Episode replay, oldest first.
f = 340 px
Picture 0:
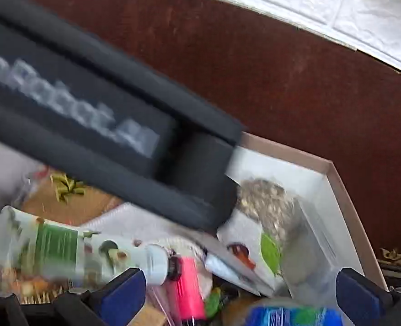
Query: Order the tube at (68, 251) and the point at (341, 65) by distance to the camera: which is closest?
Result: the tube at (68, 251)
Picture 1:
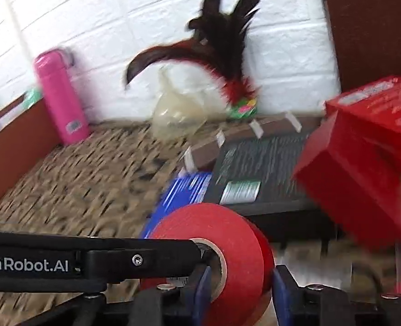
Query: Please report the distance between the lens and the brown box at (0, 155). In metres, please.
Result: roughly 0.570 meters
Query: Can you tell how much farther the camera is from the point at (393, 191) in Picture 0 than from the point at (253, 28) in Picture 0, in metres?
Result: roughly 0.050 meters
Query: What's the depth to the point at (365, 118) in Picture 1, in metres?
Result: roughly 0.255 meters
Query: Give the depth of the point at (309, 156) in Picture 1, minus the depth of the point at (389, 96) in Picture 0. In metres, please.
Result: -0.107 meters
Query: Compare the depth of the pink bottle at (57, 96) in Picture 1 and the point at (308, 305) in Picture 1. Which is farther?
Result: the pink bottle at (57, 96) in Picture 1
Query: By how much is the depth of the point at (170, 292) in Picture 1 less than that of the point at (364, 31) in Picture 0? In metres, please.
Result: 0.222 meters
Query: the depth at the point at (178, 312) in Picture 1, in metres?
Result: roughly 0.089 meters
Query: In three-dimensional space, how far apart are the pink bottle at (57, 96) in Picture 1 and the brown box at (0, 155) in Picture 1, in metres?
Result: roughly 0.160 meters
